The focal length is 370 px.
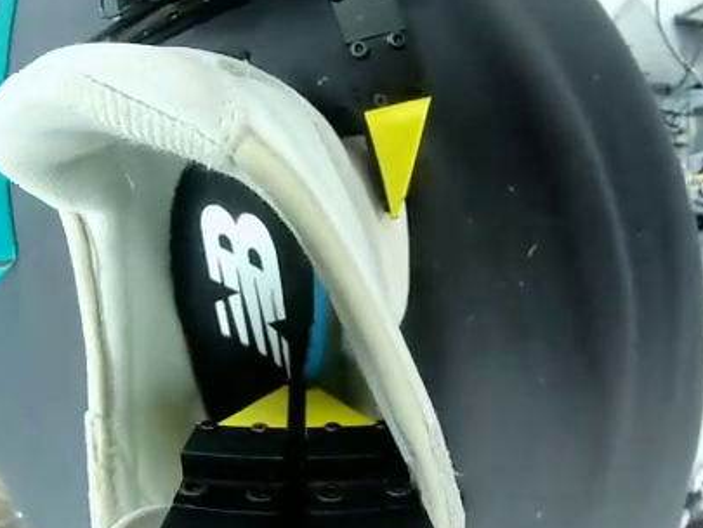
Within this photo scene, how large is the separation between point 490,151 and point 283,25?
108mm

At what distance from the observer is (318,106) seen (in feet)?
0.470

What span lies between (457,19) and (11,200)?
1.046ft

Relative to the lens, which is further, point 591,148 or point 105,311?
point 591,148

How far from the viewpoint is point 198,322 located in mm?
111

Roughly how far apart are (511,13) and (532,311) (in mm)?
130

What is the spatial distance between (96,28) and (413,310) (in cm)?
25.9

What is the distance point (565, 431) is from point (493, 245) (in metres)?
0.095

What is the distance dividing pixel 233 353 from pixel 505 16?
0.584 ft

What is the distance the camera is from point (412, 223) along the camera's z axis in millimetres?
142

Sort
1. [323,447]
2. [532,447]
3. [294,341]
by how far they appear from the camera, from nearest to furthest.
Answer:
[323,447] → [294,341] → [532,447]

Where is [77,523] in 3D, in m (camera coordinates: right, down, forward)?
(-0.252, 0.263, 0.213)

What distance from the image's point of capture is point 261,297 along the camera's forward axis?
112 mm

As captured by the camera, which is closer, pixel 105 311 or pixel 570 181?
pixel 105 311

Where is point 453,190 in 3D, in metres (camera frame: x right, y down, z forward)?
(0.041, -0.028, 0.138)

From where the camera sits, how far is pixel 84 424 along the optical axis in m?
0.189

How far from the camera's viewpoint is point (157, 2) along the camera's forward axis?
0.085 metres

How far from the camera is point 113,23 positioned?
0.322 feet

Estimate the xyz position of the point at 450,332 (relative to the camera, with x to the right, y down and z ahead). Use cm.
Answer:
(4.0, 2.7, 14.3)

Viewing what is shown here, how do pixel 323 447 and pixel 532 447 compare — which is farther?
pixel 532 447

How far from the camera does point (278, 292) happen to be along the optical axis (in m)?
0.112

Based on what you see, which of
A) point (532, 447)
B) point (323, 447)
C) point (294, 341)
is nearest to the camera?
point (323, 447)

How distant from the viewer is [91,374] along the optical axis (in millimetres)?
75
